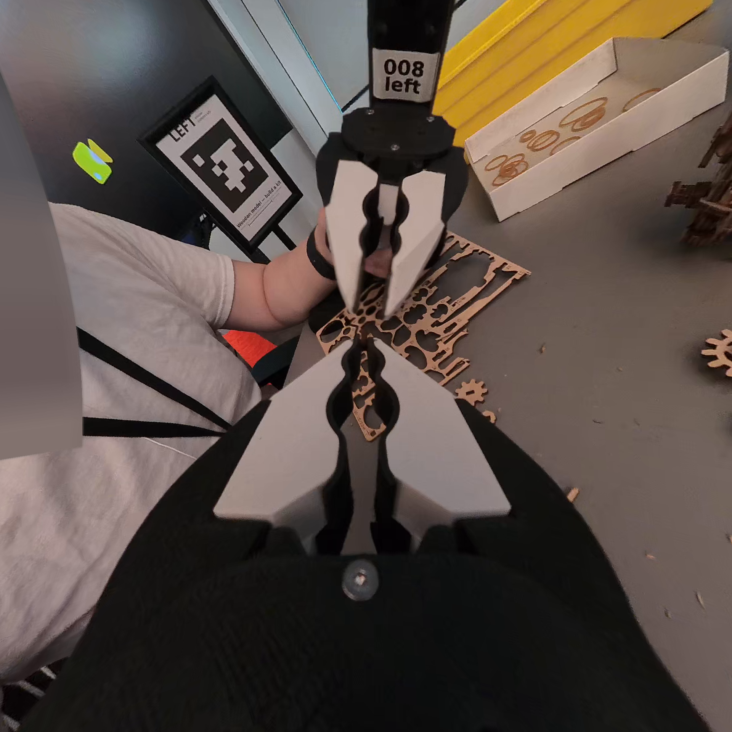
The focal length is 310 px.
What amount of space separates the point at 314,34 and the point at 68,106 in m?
1.719

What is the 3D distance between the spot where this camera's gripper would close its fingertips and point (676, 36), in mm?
498

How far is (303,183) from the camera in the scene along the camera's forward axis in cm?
249.1

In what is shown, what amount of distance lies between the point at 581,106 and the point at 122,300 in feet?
1.804

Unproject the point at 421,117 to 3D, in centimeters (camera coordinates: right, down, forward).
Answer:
(3.7, -16.5, 20.4)

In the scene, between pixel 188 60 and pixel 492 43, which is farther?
pixel 188 60

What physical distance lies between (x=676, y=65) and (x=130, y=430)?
577mm

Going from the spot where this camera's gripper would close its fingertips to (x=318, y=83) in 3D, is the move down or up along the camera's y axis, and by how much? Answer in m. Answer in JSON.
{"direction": "up", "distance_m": 2.039}

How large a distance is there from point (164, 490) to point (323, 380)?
0.916ft

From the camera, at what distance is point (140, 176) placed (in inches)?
55.70

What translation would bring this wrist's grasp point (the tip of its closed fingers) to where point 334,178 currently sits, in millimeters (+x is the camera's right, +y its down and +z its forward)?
(-17, -96, 26)

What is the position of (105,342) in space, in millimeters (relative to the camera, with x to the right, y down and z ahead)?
(-249, -22, 294)

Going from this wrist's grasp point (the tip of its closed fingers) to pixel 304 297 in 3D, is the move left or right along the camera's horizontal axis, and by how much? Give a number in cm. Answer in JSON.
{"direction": "left", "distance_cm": 8.0}

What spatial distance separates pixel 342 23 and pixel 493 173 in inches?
104.70

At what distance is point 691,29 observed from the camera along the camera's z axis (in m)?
0.314

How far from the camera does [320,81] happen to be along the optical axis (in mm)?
2225

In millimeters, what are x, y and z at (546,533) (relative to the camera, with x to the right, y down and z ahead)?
(35, 33, 60)

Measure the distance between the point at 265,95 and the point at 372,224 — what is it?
1366 millimetres

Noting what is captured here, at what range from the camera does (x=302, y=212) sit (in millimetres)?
2542

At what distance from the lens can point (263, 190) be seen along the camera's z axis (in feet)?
2.733

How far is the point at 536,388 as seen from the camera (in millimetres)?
188

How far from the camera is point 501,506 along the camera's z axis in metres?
0.065

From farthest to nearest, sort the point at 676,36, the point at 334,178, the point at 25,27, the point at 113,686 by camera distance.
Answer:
the point at 25,27 → the point at 676,36 → the point at 334,178 → the point at 113,686

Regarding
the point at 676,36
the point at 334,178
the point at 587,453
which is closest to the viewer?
the point at 587,453

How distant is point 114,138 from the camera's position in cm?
131.1

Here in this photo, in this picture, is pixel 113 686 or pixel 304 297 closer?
pixel 113 686
